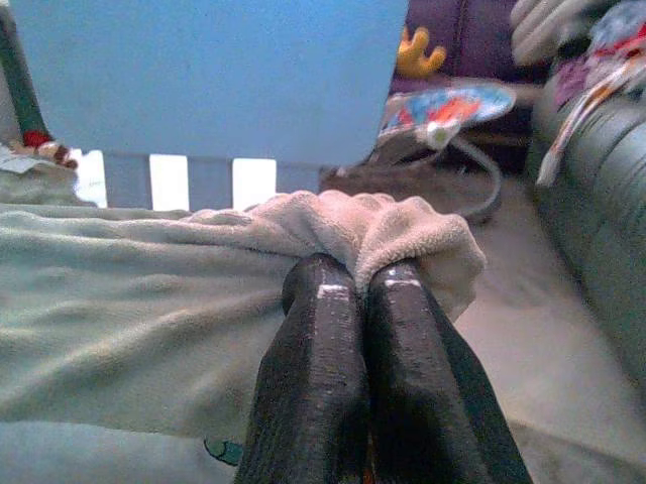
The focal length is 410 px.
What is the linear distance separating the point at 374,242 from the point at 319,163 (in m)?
0.332

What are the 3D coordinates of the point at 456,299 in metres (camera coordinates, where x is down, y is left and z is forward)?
(0.016, -0.034, 0.104)

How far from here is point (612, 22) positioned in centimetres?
110.8

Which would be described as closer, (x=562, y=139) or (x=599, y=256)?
(x=599, y=256)

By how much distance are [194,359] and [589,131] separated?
1.048m

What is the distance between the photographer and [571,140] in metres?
0.968

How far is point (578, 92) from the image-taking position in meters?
1.027

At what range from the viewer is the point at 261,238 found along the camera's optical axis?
0.376 ft

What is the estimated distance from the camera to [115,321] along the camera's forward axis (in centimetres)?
11.1

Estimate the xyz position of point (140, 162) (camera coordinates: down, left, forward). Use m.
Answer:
(-0.079, 0.190, 0.427)

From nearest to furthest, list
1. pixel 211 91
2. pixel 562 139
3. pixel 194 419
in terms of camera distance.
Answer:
1. pixel 194 419
2. pixel 211 91
3. pixel 562 139

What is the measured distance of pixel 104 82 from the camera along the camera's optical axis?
402 millimetres

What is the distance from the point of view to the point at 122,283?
0.397ft

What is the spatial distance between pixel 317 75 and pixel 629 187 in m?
0.638

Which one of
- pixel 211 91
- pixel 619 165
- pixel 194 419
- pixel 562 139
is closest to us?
pixel 194 419

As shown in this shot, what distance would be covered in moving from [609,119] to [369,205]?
3.229ft

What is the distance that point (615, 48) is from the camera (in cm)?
102.3

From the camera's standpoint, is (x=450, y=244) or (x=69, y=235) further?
(x=69, y=235)

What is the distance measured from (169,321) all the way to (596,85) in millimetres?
1178

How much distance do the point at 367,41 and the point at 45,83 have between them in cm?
31.9

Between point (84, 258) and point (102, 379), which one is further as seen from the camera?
point (84, 258)

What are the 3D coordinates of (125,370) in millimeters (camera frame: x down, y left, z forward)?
(31, 46, 96)

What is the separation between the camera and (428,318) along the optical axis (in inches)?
2.64
